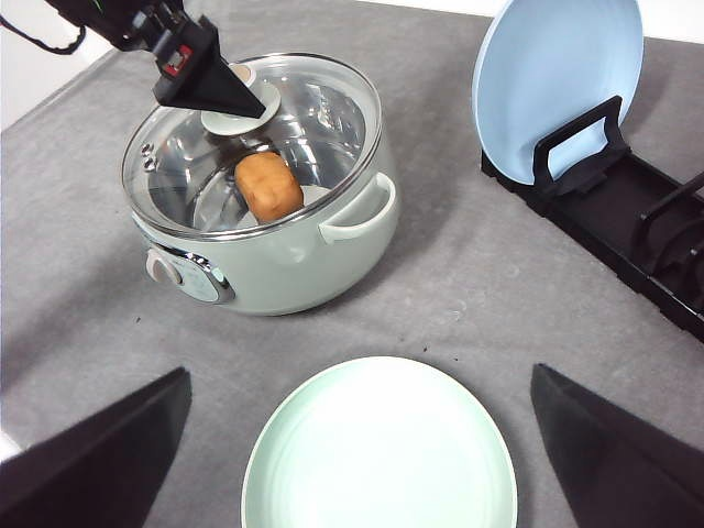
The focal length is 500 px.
does pixel (419, 163) exceed 100cm in distance from the camera Answer: no
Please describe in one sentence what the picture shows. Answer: A black gripper is at the knob of a glass lid on a pale green pot containing a brown block-like item, with a pale green plate and a black rack holding a blue plate on the same grey surface.
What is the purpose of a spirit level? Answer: A spirit level is used to check whether a surface is horizontal or vertical.
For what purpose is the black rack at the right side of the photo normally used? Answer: Holding dishes upright
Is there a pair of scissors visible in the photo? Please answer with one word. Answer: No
How much extra depth does the potato at (270, 185) have over the green plate at (378, 444)? Answer: 7.4cm
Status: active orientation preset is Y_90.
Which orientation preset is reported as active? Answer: The active orientation preset is Y_90.
